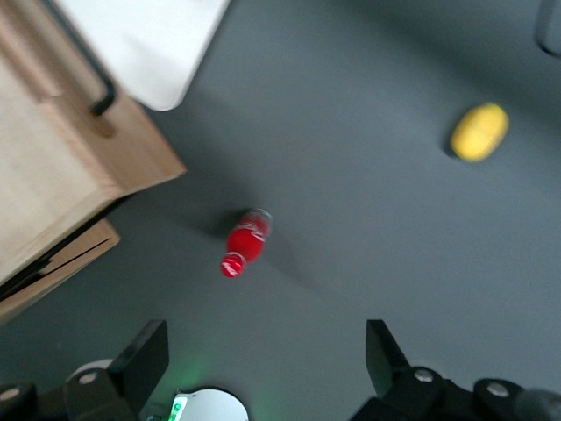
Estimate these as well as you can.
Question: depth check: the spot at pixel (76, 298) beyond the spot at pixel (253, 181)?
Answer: Yes.

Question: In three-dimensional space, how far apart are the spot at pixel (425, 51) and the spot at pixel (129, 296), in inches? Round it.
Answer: About 27 in.

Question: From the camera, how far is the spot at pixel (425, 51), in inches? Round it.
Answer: About 20 in.

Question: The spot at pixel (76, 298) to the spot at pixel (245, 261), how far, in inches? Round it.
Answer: About 18 in.

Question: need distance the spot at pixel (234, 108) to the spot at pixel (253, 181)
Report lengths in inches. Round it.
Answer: About 5 in.

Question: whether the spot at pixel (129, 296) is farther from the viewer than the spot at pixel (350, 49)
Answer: Yes.

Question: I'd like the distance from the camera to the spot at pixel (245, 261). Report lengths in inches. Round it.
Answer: About 18 in.

